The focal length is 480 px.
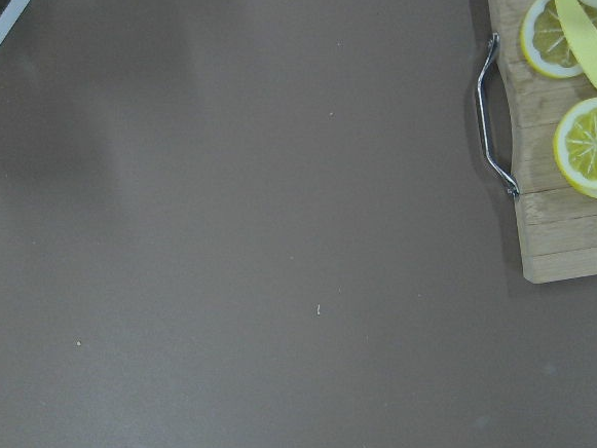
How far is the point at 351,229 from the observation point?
0.354 meters

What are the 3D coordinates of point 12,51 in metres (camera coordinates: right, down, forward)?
(-0.209, -0.126, 0.350)

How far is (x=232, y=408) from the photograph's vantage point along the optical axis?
0.374 metres

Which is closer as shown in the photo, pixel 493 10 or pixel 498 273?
pixel 493 10

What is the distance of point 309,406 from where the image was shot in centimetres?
37.1

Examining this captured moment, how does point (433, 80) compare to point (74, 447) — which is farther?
point (74, 447)

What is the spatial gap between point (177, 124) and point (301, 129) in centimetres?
9.1

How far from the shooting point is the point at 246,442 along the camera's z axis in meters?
0.377

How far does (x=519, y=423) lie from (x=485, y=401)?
32 mm

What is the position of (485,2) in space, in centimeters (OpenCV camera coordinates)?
(13.1, -15.5, 33.2)

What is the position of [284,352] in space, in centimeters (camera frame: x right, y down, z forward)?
(-1.1, 9.9, 36.7)

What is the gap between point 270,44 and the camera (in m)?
0.342

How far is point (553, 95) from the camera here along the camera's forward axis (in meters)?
0.320

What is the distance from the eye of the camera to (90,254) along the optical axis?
365 mm

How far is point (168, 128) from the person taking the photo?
1.154 ft

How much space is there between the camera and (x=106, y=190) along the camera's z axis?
0.359 meters

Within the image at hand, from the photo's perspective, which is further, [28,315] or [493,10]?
[28,315]

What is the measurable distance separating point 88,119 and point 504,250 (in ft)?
1.052

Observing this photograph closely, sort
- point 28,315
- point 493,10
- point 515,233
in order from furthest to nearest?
point 28,315, point 515,233, point 493,10

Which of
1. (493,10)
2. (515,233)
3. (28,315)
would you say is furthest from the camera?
(28,315)

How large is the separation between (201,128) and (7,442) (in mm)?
298

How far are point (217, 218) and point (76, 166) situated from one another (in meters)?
0.112

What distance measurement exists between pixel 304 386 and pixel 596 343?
22.2cm
